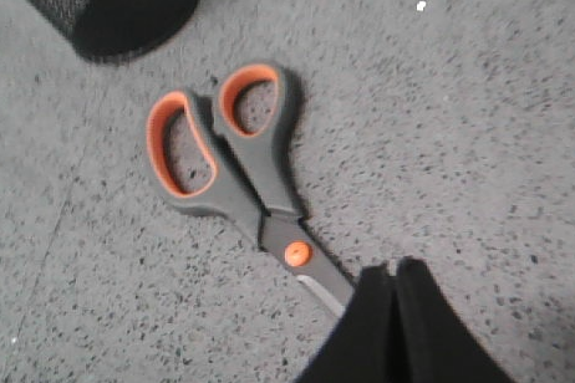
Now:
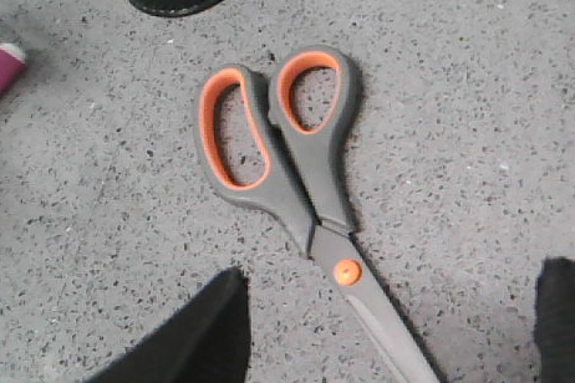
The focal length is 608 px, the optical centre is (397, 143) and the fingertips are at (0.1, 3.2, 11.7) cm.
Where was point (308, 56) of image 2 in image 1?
[246, 71]
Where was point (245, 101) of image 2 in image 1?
[189, 117]
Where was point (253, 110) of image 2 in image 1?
[197, 124]
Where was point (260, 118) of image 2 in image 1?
[205, 131]
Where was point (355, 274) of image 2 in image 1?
[305, 254]
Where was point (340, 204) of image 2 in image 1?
[286, 194]
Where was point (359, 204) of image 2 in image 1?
[306, 194]
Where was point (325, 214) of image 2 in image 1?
[272, 205]
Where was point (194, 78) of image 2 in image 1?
[143, 111]
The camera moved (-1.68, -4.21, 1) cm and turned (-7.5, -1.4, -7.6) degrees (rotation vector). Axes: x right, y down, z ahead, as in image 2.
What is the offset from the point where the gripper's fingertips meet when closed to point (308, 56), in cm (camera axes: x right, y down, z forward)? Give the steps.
In image 1: (246, 71)
Lens distortion: small
Corrected for the turn = (246, 71) rotated by (7.5, 1.4, 7.6) degrees = (274, -30)
Parallax in y = -30 - 56 = -86 px
Pixels from centre = -30 - 143 = -173 px
Depth = (focal length × move down - pixels from centre × move ahead) / parallax = (608 × (-4.21) - (-173) × 1) / (-86) = (-2559.68 - (-173)) / (-86) = -2386.68 / (-86) = 27.8 cm
Right of the camera = (x - centre x) × depth / focal length = (308 - 397) × 27.8 / 608 = -4.1 cm
Down from the camera = (y - centre y) × depth / focal length = (56 - 143) × 27.8 / 608 = -4.0 cm
From the fingertips = (right, down, depth) - fingertips = (-4.1, -4.0, 27.8) - (0.1, 3.2, 11.7) = (-4.2, -7.2, 16.1) cm
If I closed now, would that point be between the fingertips? no
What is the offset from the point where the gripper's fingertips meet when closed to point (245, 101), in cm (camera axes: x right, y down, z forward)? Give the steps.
In image 1: (189, 117)
Lens distortion: small
Corrected for the turn = (189, 117) rotated by (7.5, 1.4, 7.6) degrees = (213, 10)
Parallax in y = 10 - 101 = -91 px
Pixels from centre = 10 - 143 = -133 px
Depth = (focal length × move down - pixels from centre × move ahead) / parallax = (608 × (-4.21) - (-133) × 1) / (-91) = (-2559.68 - (-133)) / (-91) = -2426.68 / (-91) = 26.7 cm
Right of the camera = (x - centre x) × depth / focal length = (245 - 397) × 26.7 / 608 = -6.7 cm
Down from the camera = (y - centre y) × depth / focal length = (101 - 143) × 26.7 / 608 = -1.8 cm
From the fingertips = (right, down, depth) - fingertips = (-6.7, -1.8, 26.7) - (0.1, 3.2, 11.7) = (-6.8, -5.0, 15.0) cm
If I closed now, would that point be between the fingertips? no
